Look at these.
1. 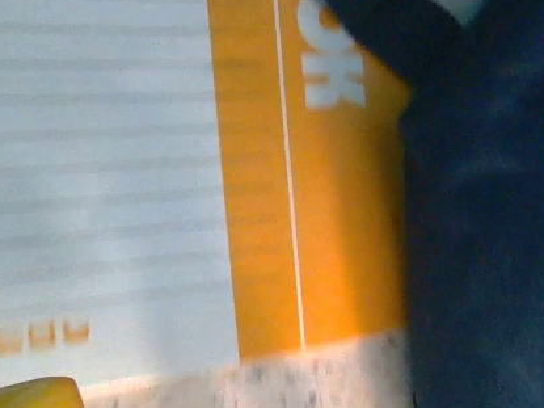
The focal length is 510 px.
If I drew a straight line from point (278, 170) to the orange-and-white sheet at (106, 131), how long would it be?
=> about 4.3 centimetres
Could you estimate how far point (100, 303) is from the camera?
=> about 12.8 centimetres
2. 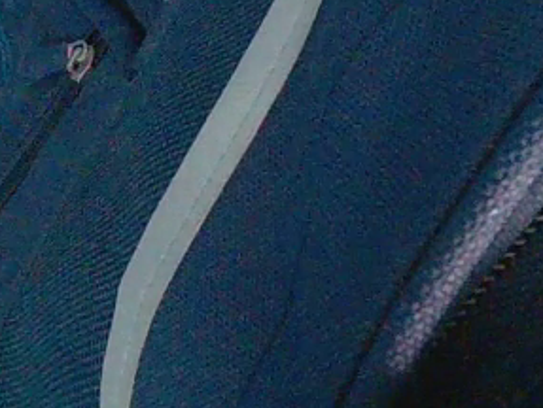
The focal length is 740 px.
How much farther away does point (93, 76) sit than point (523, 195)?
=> about 18.6 centimetres
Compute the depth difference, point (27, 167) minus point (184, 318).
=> about 15.6 centimetres
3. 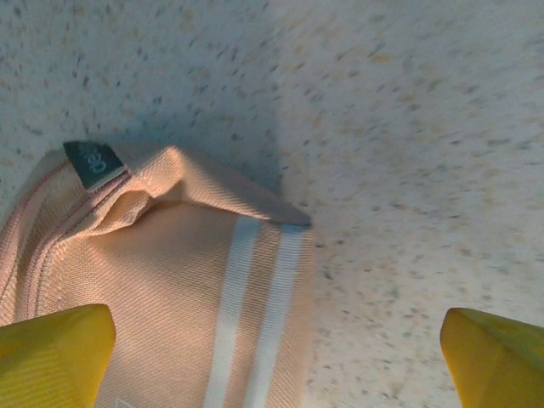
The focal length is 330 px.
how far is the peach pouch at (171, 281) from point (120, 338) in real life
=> about 3.3 centimetres
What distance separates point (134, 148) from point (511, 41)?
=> about 14.4 centimetres
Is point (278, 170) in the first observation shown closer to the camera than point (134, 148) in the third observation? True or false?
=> false
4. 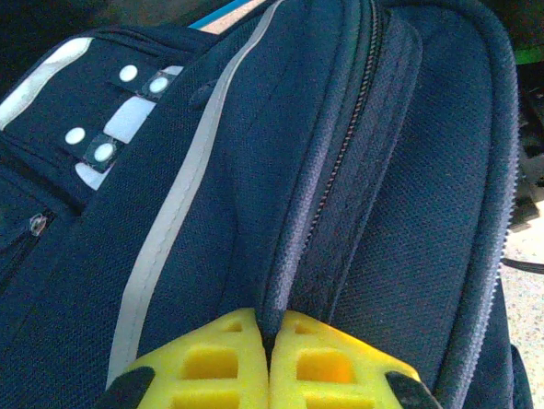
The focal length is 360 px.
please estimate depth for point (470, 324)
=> about 7.7 centimetres
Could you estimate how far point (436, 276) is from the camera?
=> about 8.2 centimetres
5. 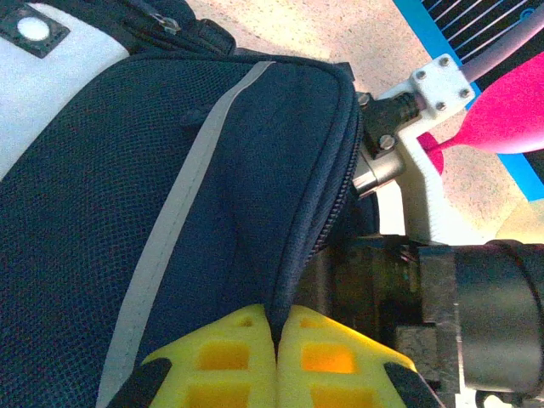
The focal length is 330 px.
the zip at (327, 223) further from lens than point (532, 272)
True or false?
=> false
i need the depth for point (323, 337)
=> about 7.2 centimetres
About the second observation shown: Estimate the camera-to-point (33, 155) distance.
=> about 26.9 centimetres
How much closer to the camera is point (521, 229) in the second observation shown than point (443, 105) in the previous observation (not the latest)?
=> 2.0 centimetres
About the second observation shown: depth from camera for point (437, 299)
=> about 7.5 centimetres
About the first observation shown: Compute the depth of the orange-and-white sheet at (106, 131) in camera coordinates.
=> about 12.8 centimetres
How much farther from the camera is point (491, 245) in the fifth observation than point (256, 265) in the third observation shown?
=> 3.5 centimetres
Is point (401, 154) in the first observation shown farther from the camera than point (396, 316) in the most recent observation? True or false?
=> true
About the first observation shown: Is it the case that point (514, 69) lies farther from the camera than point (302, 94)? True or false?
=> false
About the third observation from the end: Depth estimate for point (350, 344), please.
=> about 13.4 centimetres
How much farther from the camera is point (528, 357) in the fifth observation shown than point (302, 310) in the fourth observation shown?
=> 2.4 centimetres
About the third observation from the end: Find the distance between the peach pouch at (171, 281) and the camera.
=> about 10.6 centimetres
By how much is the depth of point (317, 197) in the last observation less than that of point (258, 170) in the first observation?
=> 4.5 centimetres
